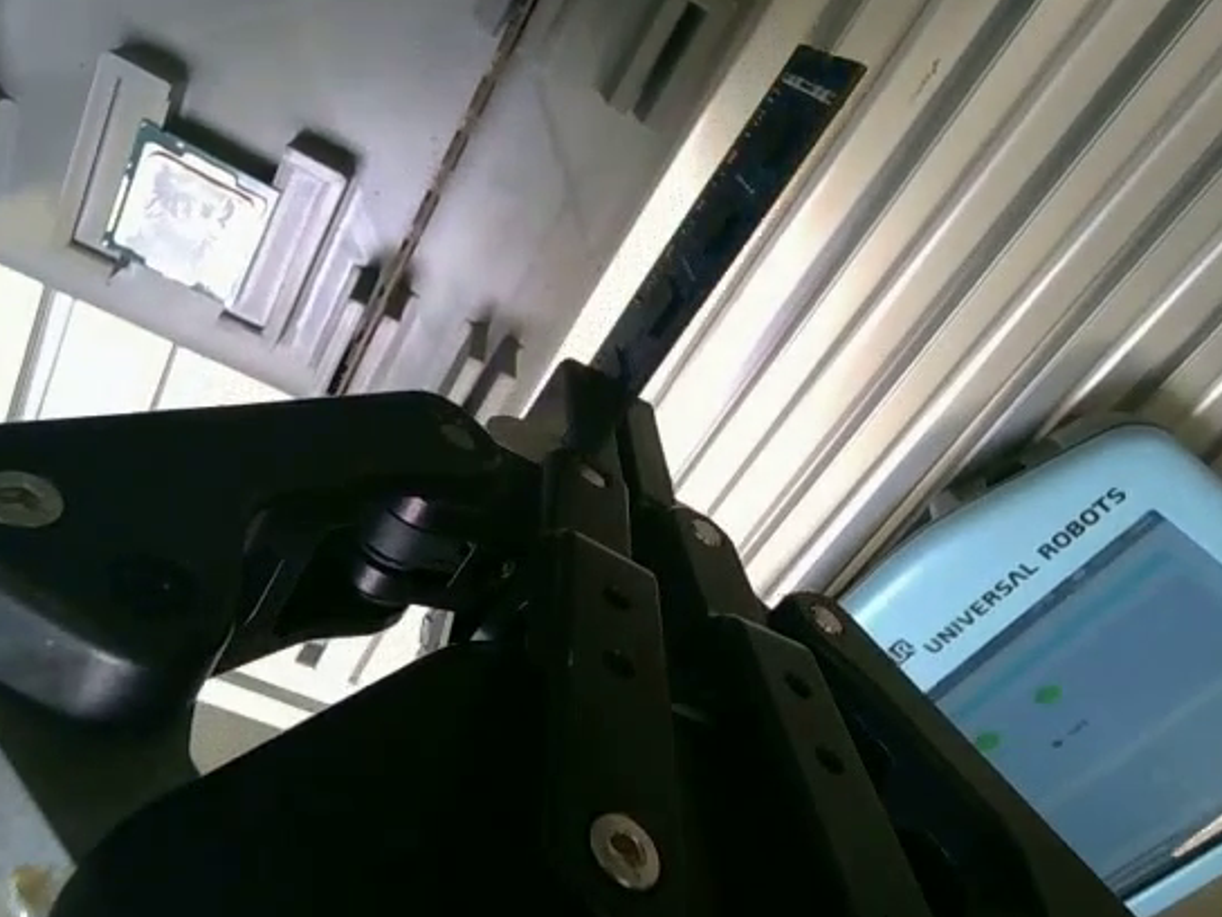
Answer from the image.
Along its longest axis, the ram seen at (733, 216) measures 6.0 cm.
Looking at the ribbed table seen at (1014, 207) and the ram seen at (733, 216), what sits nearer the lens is the ram.
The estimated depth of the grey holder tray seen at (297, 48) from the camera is 22.8 cm.
